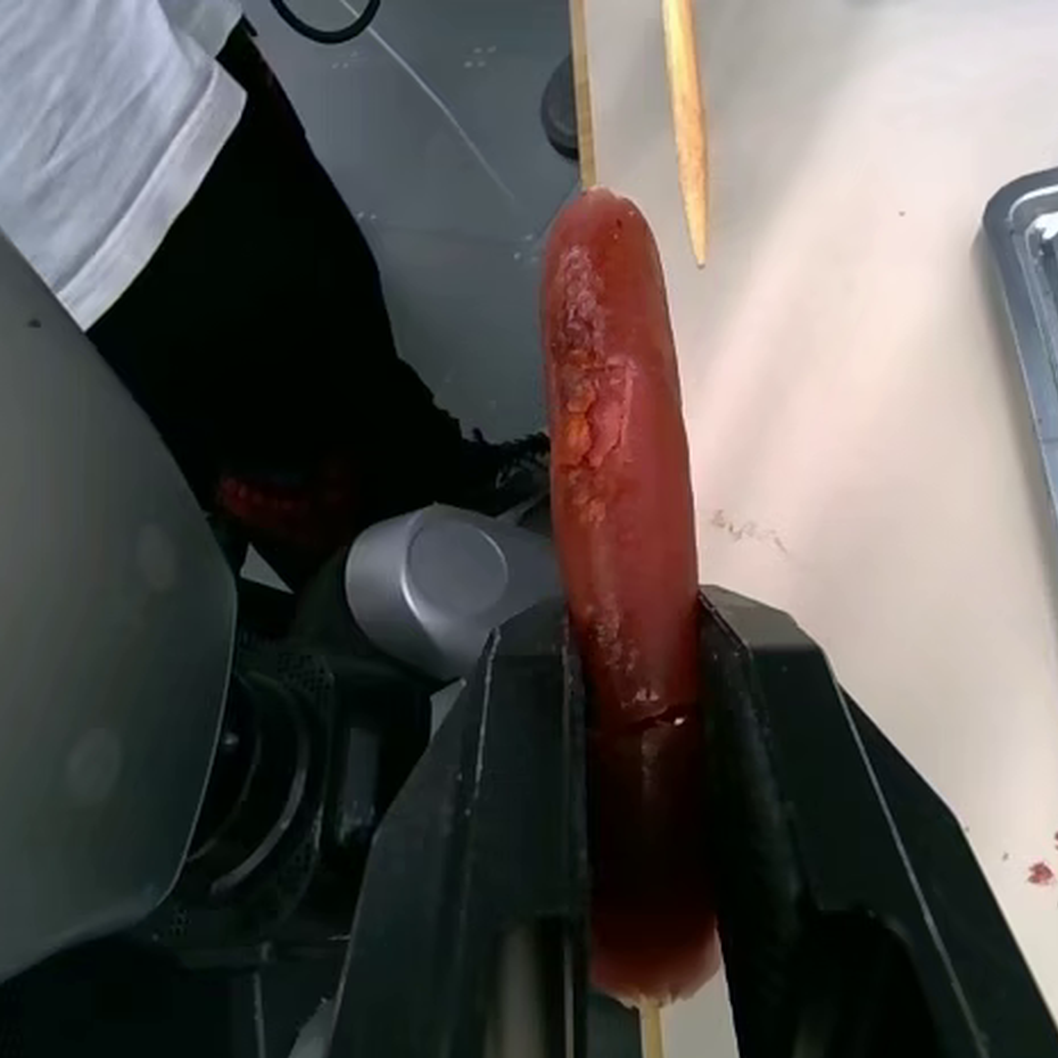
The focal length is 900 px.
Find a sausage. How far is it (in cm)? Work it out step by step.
Position in the image: (622, 506)
Endpoints: (600, 189), (656, 1002)
Apparent span = sqrt((656 - 600)^2 + (1002 - 189)^2) = 815 px
Actual span: about 8.3 cm
Distance from the camera = focal length * actual span / apparent span = 900 * 8.3 / 815 = 9.2 cm
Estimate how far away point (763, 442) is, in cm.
28.8
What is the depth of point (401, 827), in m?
0.063
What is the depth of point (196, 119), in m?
0.468
